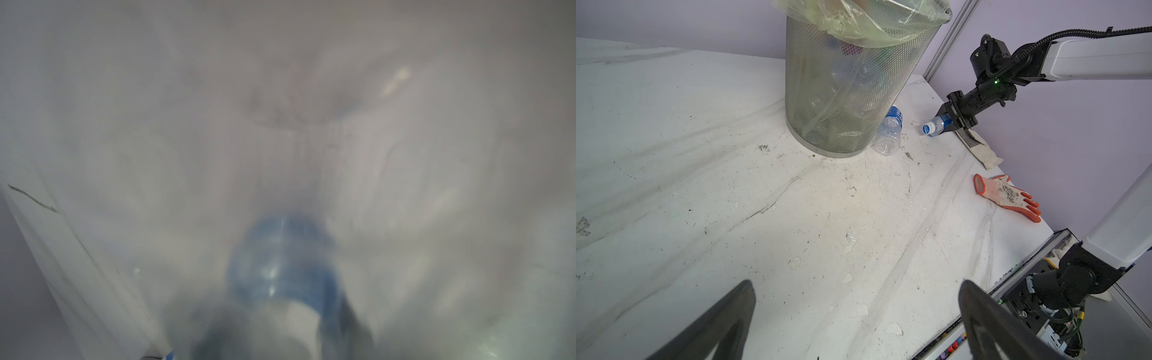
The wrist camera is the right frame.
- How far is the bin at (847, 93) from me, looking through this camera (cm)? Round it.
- 33 cm
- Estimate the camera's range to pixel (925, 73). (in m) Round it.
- 0.92 m
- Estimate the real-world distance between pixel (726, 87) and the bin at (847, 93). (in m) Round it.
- 0.31 m
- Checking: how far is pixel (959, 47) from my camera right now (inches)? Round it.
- 31 in
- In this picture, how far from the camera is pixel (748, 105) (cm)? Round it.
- 45 cm
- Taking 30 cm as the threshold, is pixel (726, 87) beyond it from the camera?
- yes
